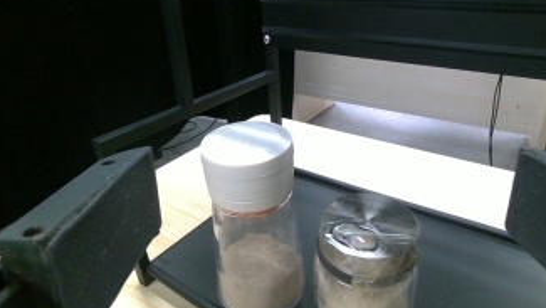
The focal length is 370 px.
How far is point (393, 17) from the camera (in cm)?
31.3
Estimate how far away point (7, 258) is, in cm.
5.6
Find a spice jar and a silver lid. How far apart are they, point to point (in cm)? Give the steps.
Spice jar: pixel (247, 148), depth ≈ 23.3 cm
Silver lid: pixel (368, 228), depth ≈ 21.1 cm
Offset across the image ≈ 8.6 cm
Depth offset = 23.3 − 21.1 = 2.2 cm
Distance = √(offset across the image² + depth offset²) = √(8.6² + 2.2²) = 8.9 cm
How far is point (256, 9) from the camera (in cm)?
147.6
